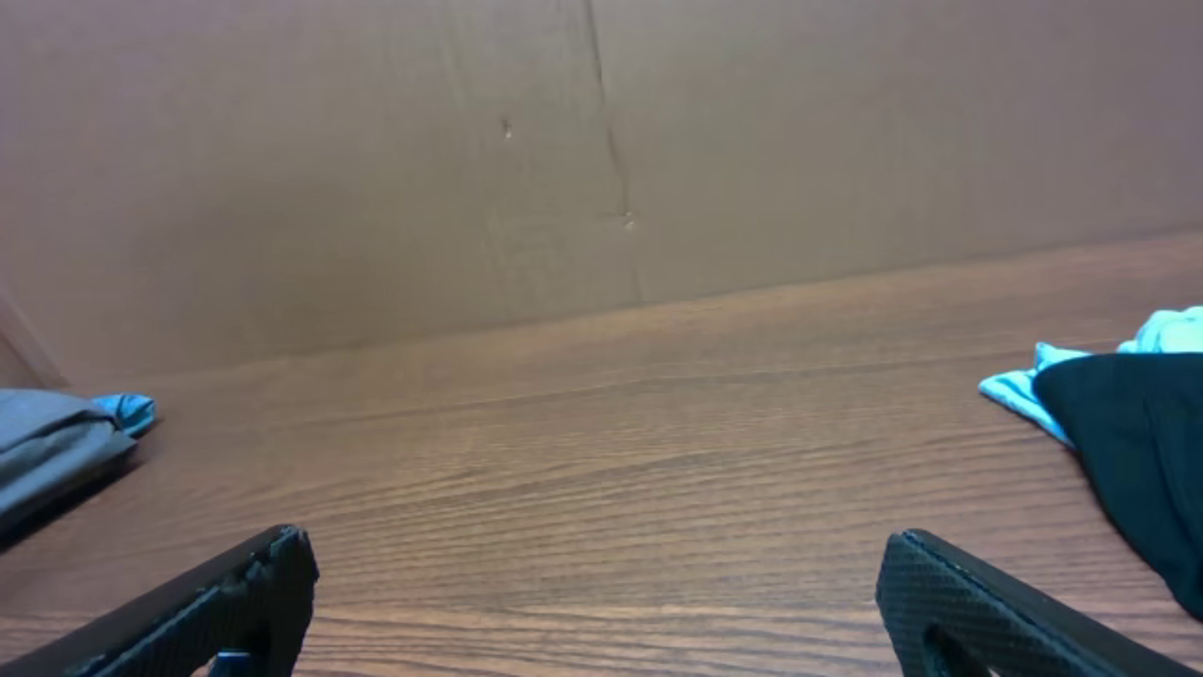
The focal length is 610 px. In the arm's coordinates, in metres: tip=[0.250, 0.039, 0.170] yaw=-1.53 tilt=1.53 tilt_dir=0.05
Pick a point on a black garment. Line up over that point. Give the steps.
Black garment: at (1121, 401)
Spot straight below the gripper: below the image
Gap right in the image: about 0.250 m
Gap up in the image: about 0.208 m
Image right, in the arm's axes = (cos(yaw), sin(yaw)) = (cos(-1.53), sin(-1.53)) = (0.041, -0.999)
Image up, in the arm's axes = (-sin(yaw), cos(yaw)) = (0.999, 0.041)
Move = gap right * image right + gap up * image up = 0.250 * (0.041, -0.999) + 0.208 * (0.999, 0.041) = (0.218, -0.241) m
Target = tip + move = (0.250, 0.039) + (0.218, -0.241) = (0.468, -0.202) m
Length of the move = sqrt(0.218^2 + (-0.241)^2) = 0.325 m
Lined up to begin with (within 0.02 m)? 0.325 >= 0.02, so no
